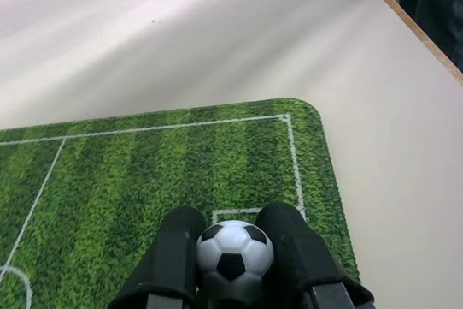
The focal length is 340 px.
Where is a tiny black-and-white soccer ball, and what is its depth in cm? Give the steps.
Pixel: (233, 260)
Edges: (229, 297), (239, 221)
Size in pixels = √((239 − 229)² + (297 − 221)²) = 77 px
True size ≈ 1.8 cm
Distance from the camera = focal length × true size ÷ size in pixels = 340 × 1.8 ÷ 77 = 7.9 cm
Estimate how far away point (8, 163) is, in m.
0.160
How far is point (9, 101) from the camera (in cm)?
20.1
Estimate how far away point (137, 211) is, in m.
0.125
